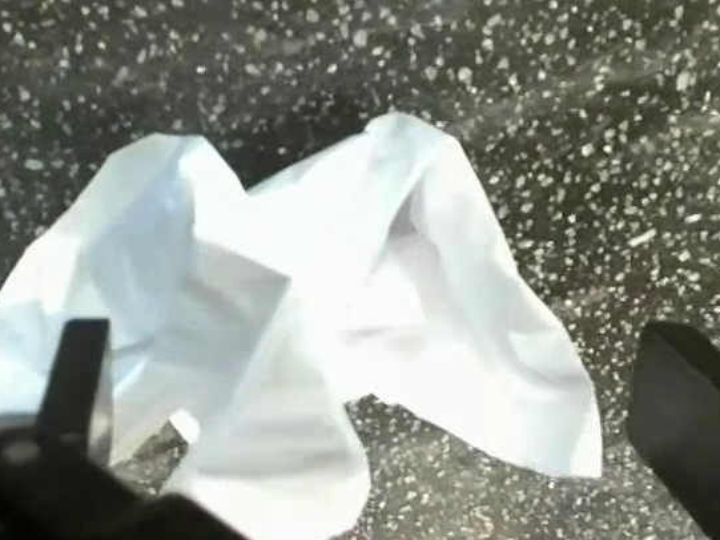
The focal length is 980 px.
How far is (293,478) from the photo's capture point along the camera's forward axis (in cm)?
17.2

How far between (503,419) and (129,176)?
8.9 cm

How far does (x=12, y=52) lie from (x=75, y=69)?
0.013 m

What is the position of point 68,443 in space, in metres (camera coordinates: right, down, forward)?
(-0.036, 0.022, 0.118)

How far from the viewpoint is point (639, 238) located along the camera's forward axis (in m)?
0.264

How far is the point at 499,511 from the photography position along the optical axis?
320 millimetres

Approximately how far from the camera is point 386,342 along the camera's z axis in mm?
202

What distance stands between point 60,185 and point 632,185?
0.139m

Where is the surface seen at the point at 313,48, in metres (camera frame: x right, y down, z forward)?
(-0.010, -0.047, 0.207)

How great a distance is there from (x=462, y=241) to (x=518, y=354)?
2.4 centimetres

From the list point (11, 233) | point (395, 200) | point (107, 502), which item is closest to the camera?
point (107, 502)

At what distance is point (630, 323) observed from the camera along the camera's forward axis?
0.928 ft

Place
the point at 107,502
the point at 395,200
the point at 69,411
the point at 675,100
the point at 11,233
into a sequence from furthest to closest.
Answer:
the point at 675,100 > the point at 11,233 > the point at 395,200 > the point at 69,411 > the point at 107,502

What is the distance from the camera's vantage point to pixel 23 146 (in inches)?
8.00

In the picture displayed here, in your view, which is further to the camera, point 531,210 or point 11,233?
point 531,210

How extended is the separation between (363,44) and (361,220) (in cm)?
4.2

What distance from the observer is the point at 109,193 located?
0.670 ft

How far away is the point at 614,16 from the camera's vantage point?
0.221m

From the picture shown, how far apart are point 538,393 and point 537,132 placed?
7.1 centimetres

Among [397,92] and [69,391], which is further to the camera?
[397,92]

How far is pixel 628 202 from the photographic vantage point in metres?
0.256

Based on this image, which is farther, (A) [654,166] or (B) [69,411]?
(A) [654,166]

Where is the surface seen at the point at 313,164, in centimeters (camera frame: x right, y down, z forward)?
(-0.9, -2.1, 19.6)
